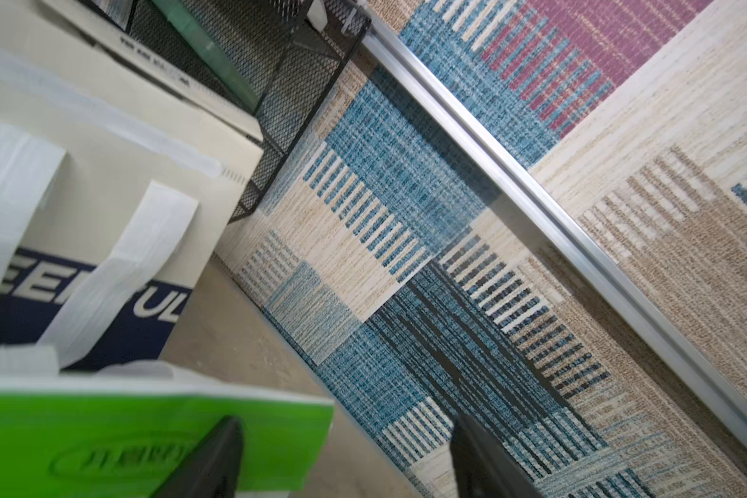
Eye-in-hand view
Side offset from my fingertips to the white strip near 161,218? Report lengths in cm. Roughly is fine. Reply in plain English.
About 10 cm left, I think.
How far in front of the tool tip does the white strip near 161,218 sit along the gripper's axis, ignoring sideways offset? Report lengths in cm. Roughly is fine. Reply in plain English.
The white strip near 161,218: 9 cm.
